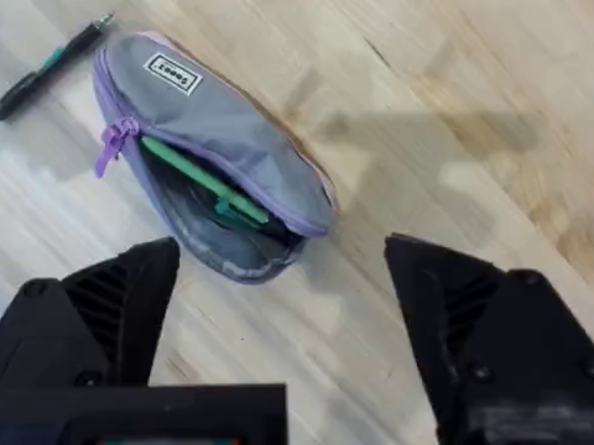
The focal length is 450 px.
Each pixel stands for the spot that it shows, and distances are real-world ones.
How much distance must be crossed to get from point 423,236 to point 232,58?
22.3 cm

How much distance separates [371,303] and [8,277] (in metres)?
0.357

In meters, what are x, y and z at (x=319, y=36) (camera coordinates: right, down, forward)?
(0.018, -0.152, 0.368)

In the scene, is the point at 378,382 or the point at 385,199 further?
the point at 378,382

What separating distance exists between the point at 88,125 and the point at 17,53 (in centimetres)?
8.8

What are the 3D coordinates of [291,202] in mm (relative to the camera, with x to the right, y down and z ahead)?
(-4, -14, 305)

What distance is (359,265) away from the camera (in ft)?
1.332

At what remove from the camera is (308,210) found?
1.026 ft

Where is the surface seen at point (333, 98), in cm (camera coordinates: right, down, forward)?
(3.0, -10.4, 37.7)

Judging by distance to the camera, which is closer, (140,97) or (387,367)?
(140,97)

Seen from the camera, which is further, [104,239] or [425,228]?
[104,239]

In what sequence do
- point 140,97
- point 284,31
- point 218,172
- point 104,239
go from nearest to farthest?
point 140,97 → point 218,172 → point 284,31 → point 104,239

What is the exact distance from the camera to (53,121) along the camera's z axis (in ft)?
1.322

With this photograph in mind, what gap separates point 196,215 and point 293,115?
0.122 metres

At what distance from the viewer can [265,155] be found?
1.022ft

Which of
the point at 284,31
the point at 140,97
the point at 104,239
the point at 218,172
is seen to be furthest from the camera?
the point at 104,239

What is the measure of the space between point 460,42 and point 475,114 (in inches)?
2.26

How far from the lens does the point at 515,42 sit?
35.7 centimetres

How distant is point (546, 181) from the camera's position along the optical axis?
37.6 centimetres

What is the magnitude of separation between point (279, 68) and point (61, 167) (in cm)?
22.1

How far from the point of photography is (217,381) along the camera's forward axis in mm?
445

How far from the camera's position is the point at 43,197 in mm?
419

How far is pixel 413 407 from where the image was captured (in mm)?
430
